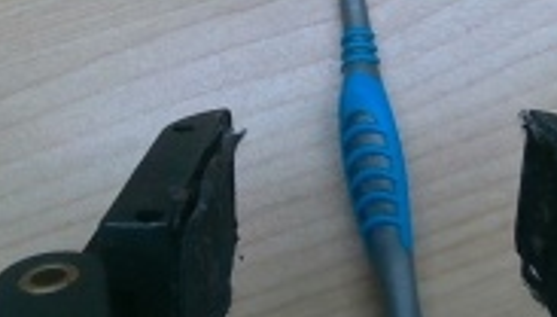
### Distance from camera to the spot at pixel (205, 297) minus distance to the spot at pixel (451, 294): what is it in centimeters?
Approximately -5.1 centimetres.

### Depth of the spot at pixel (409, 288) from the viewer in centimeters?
Depth: 12.9 centimetres.

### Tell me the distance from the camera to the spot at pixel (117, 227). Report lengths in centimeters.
I'd say 7.5 centimetres.

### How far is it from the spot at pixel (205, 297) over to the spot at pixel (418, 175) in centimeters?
roughly 7.2 centimetres

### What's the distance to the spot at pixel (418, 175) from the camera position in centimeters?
Close to 14.4 centimetres.

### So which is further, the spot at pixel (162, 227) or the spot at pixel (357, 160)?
The spot at pixel (357, 160) lies farther out.

